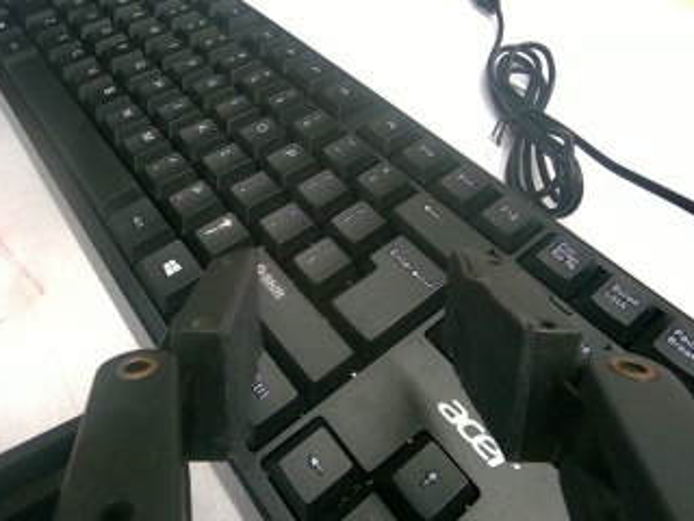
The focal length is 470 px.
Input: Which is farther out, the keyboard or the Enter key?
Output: keyboard
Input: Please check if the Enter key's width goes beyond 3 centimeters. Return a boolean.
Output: false
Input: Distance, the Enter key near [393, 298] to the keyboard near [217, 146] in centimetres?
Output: 9.2
